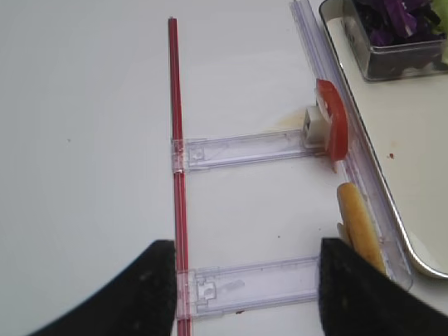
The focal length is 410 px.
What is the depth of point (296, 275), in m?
0.338
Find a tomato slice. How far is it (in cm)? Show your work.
Position in the image: (338, 143)
Endpoints: (328, 81), (340, 159)
Apparent size = sqrt((340 - 328)^2 + (159 - 81)^2) = 79 px
Actual size ≈ 7.5 cm
Depth = focal length * actual size / apparent size = 410 * 7.5 / 79 = 38.9 cm
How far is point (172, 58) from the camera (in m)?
0.492
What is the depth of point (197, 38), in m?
0.512
